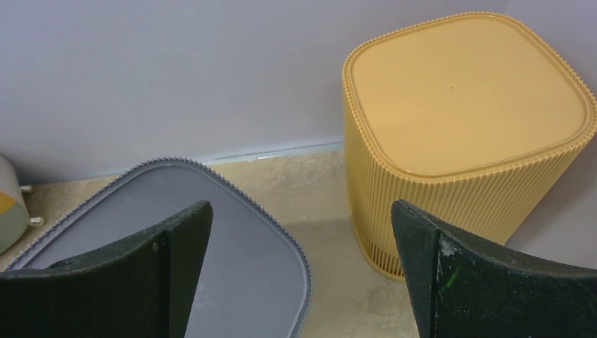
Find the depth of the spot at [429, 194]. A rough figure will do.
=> 27 centimeters
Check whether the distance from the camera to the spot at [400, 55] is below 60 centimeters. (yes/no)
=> yes
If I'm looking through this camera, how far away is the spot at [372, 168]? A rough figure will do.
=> 29 centimeters
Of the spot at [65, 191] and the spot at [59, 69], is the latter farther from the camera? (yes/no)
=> no
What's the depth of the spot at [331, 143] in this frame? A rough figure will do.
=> 65 centimeters
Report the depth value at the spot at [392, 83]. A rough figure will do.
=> 31 centimeters
